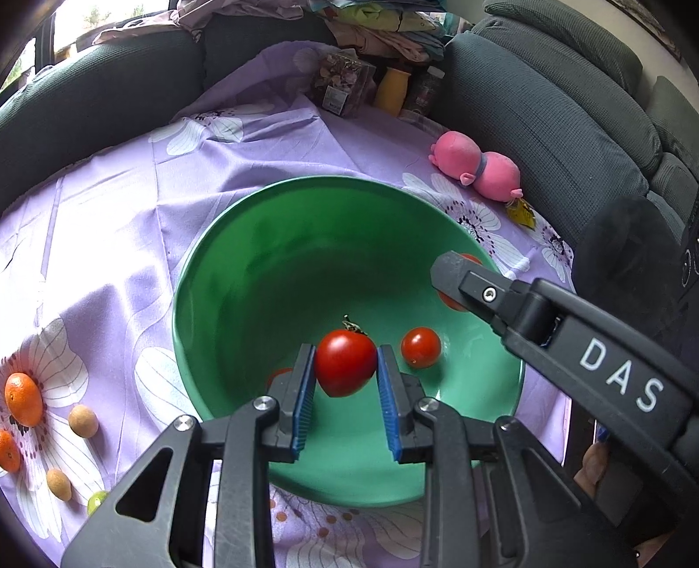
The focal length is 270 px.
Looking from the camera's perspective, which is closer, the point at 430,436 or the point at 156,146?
the point at 430,436

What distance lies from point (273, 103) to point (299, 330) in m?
0.432

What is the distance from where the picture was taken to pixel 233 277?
0.580ft

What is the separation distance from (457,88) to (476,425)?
0.680 m

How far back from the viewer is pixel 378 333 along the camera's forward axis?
0.207 m

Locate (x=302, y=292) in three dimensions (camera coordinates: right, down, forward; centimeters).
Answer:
(-3.7, 0.6, 20.8)

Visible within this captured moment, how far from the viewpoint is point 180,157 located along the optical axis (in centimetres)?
26.9

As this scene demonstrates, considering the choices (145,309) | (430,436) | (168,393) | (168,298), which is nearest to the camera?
(430,436)

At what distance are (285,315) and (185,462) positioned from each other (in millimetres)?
151

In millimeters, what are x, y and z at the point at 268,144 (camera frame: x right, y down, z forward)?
(-108, -188, 316)

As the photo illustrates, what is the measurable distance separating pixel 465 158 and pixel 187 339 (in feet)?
1.468

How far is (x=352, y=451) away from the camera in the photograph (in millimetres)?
144

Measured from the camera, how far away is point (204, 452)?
61mm

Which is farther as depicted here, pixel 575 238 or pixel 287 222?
pixel 575 238

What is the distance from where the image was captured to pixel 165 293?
0.180 m

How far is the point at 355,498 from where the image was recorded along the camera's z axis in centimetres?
7.9

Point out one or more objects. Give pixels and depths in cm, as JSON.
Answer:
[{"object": "green bowl", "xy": [244, 244], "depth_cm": 17.2}, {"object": "red tomato", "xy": [345, 368], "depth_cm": 10.8}, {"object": "smaller cherry tomato", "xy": [420, 347], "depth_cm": 18.4}, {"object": "purple flowered cloth", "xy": [130, 244], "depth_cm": 19.2}]

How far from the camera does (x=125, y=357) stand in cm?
12.7
